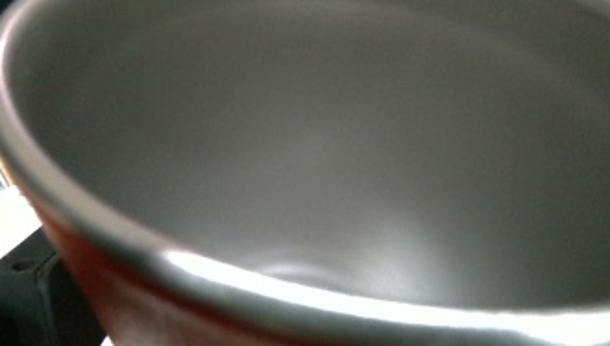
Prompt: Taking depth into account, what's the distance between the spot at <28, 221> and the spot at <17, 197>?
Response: ~1.9 cm

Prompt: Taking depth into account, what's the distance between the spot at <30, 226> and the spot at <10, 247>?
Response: ~1.2 cm

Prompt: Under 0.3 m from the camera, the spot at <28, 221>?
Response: yes

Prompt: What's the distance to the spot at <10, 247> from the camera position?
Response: Roughly 16.8 cm from the viewpoint.

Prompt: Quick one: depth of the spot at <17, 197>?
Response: I'd say 18.7 cm.

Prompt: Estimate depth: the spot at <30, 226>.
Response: Estimated at 17.6 cm.

